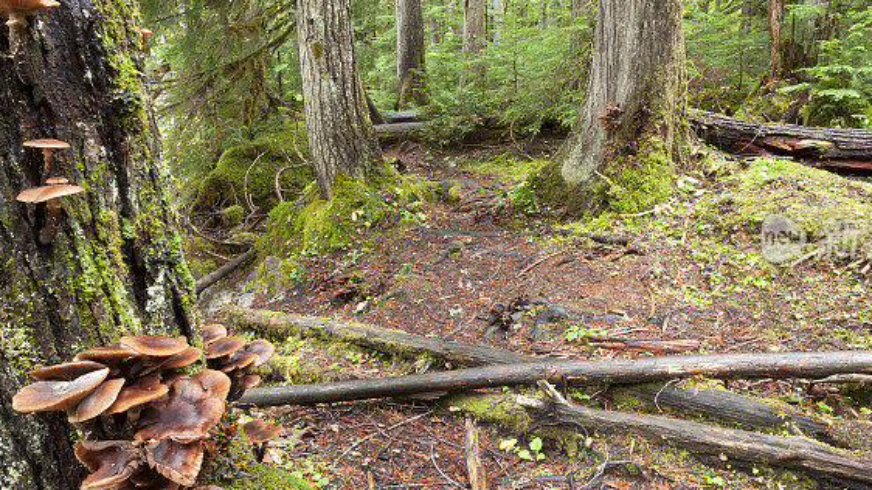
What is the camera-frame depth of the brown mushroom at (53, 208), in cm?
150.5
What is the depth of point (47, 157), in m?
1.533
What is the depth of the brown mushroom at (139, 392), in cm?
156.9
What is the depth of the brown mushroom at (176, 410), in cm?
167.7
